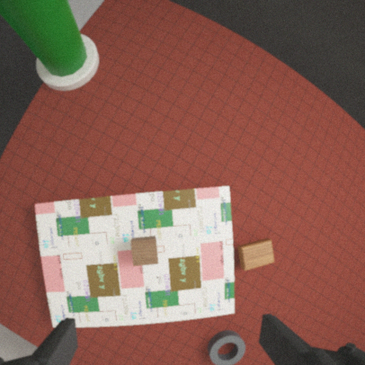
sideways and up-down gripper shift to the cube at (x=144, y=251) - left 16 millimetres, up 3 millimetres
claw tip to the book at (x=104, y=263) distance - 228 millimetres
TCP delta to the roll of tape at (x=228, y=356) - right 111 millimetres, down 172 millimetres, forward 237 millimetres
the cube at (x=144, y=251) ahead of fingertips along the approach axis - 190 millimetres
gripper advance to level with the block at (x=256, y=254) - 231 millimetres
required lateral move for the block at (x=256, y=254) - right
